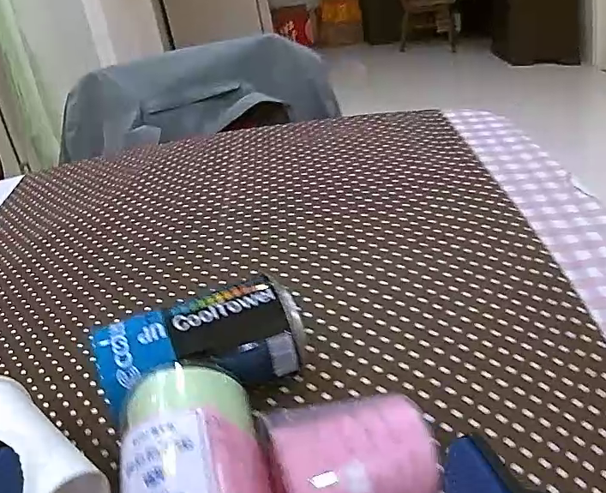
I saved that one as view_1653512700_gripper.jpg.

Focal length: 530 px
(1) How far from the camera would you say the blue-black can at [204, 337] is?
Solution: 27.1cm
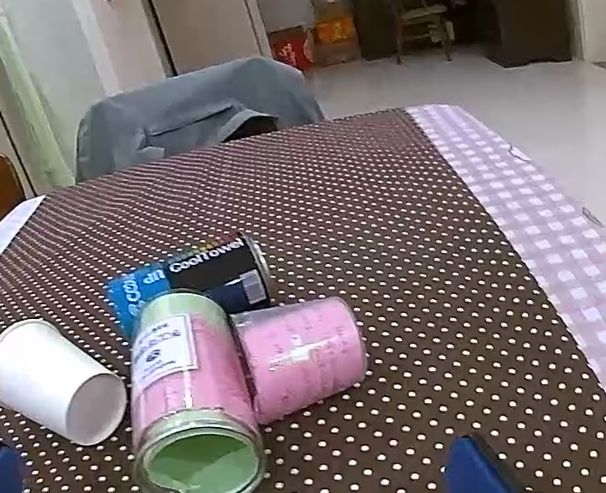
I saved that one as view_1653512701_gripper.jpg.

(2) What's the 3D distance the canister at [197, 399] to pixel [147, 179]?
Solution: 56.4cm
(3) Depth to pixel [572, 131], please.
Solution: 238.3cm
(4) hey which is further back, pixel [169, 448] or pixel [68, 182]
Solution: pixel [68, 182]
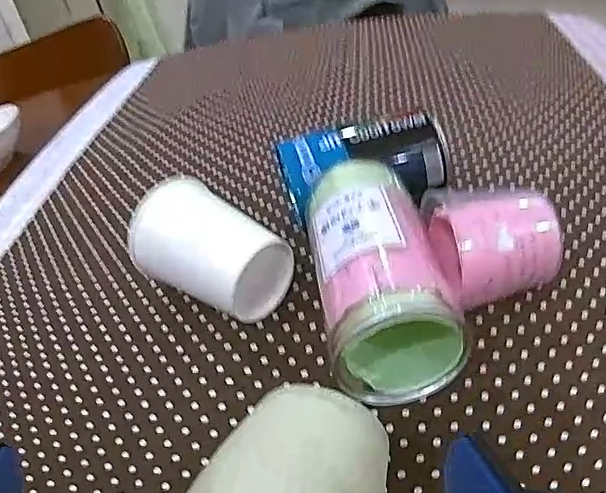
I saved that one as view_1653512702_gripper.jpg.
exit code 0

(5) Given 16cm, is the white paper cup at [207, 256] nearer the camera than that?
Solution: no
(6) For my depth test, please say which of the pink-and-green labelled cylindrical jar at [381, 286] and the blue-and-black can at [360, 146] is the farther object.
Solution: the blue-and-black can
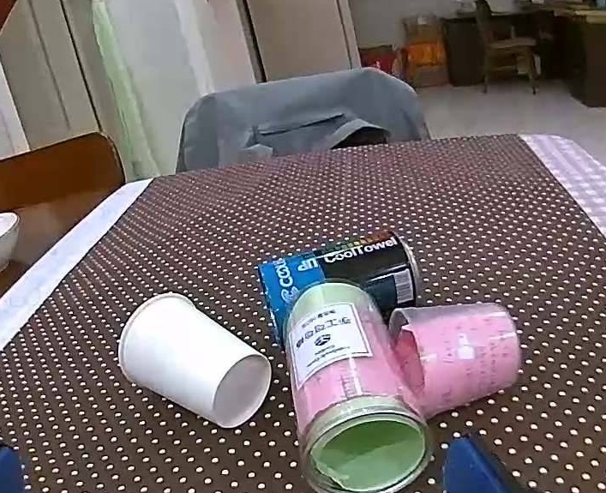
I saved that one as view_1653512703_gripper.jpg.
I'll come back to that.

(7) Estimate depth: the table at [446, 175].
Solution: 66.1cm
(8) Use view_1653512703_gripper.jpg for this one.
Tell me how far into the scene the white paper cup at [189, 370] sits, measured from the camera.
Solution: 31.3cm
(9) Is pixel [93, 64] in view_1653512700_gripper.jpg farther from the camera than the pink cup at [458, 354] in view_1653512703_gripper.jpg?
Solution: yes
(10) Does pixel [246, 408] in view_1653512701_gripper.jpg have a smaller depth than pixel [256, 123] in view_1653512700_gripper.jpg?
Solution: yes
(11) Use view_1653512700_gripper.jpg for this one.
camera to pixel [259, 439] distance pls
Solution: 22.7cm
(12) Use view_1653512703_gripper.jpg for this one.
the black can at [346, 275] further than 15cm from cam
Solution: yes
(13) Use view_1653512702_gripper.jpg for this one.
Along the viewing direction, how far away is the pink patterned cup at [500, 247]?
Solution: 26.1cm
